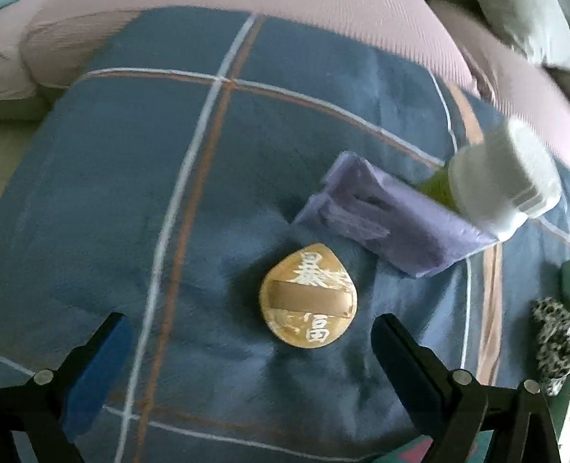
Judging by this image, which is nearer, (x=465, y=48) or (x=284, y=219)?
(x=284, y=219)

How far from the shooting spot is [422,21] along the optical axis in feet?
1.148

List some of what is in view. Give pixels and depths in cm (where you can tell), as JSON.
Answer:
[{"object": "white-lidded jar", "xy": [502, 179]}, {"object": "blue plaid blanket", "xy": [157, 202], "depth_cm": 14.3}]

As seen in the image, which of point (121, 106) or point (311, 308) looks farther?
point (121, 106)

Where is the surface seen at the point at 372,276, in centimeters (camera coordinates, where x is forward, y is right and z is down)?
(16.1, 5.1, 2.6)

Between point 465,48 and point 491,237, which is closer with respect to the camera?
point 491,237

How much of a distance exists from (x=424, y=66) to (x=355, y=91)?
0.138 metres

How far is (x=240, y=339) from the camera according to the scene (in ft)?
0.436

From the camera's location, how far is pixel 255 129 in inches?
6.75

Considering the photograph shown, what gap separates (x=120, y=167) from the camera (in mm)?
146

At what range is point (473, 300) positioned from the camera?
0.171m

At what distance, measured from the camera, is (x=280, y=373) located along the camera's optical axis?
132 mm

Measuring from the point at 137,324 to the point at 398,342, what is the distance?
11.6 cm

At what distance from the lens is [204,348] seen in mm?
127

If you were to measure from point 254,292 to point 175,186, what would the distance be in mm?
71

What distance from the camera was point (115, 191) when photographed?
14.1 cm

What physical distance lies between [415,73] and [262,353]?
0.960ft

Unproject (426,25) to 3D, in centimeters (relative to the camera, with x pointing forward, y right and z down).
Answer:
(34.8, 24.7, -33.6)
